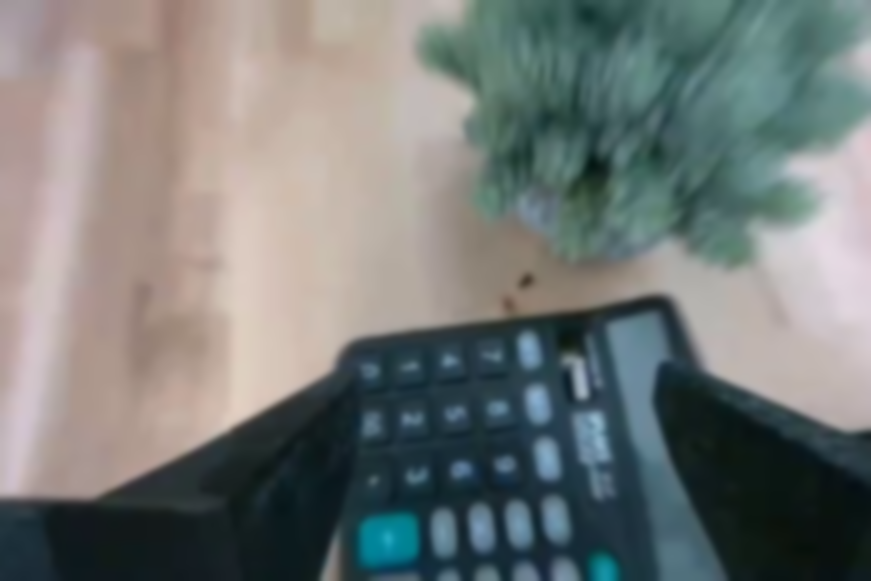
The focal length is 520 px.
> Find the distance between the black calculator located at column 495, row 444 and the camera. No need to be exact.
About 21 centimeters from the camera.
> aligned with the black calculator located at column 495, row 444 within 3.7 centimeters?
no
